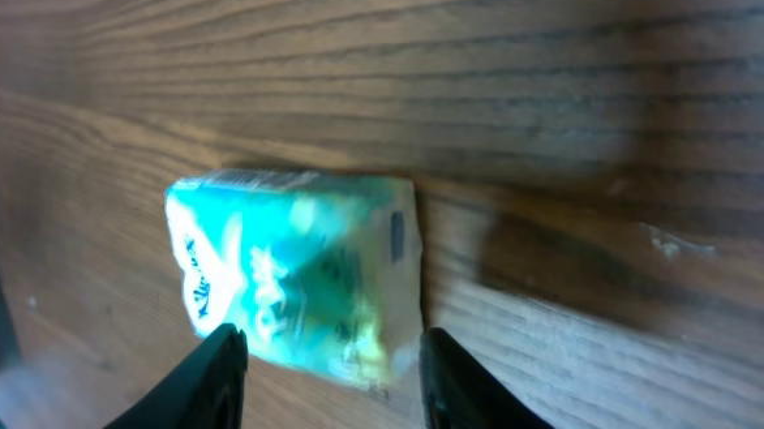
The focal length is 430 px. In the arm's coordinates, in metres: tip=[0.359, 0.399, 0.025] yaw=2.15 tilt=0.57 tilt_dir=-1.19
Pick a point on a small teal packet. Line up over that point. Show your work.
Small teal packet: at (296, 241)
Where the gripper would land: (354, 335)
Offset right in the image ≈ -0.016 m
Offset up in the image ≈ 0.020 m
Image right, in the arm's axes = (cos(yaw), sin(yaw)) = (cos(2.15), sin(2.15)) = (-0.547, 0.837)
Image up, in the arm's axes = (-sin(yaw), cos(yaw)) = (-0.837, -0.547)
Move = offset right × image right + offset up × image up = -0.016 × (-0.547, 0.837) + 0.020 × (-0.837, -0.547) = (-0.008, -0.024) m
New position = tip + move = (0.359, 0.399) + (-0.008, -0.024) = (0.351, 0.375) m
Length of the move = √((-0.008)² + (-0.024)²) = 0.025 m
Lined up before moving (within 0.02 m)? 0.025 ≥ 0.02, so no
